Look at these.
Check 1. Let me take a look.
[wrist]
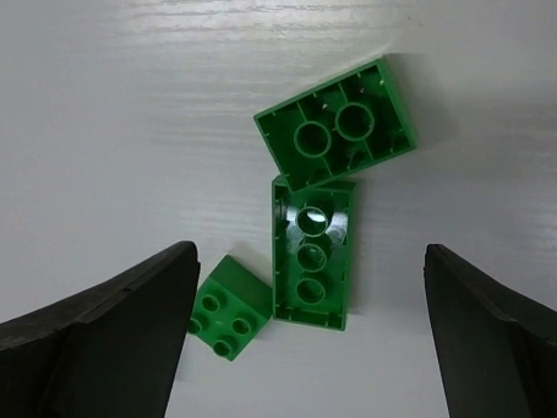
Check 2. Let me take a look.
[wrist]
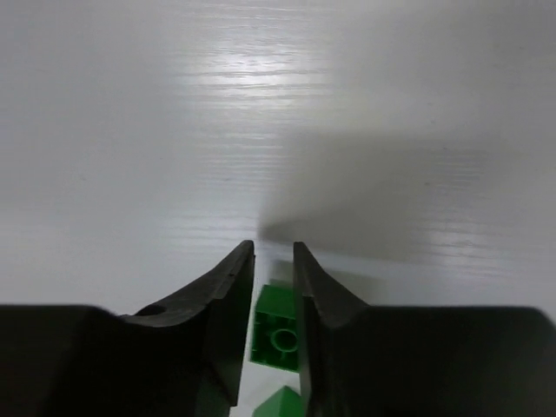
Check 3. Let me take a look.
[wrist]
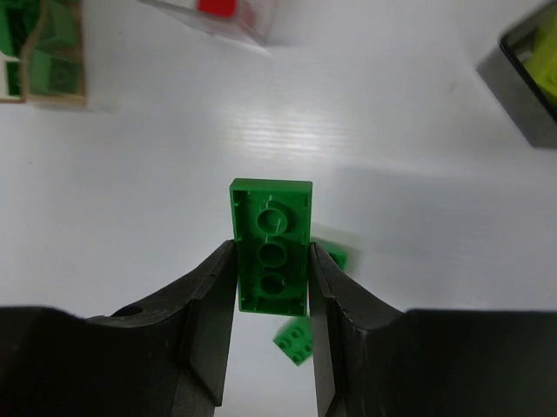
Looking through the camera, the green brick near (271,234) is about 0.134 m away.
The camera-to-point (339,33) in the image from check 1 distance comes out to 0.167 m.
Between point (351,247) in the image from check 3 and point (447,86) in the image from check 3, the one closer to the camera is point (447,86) in the image from check 3.
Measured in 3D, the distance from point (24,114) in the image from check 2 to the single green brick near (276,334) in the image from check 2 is 0.155 m.
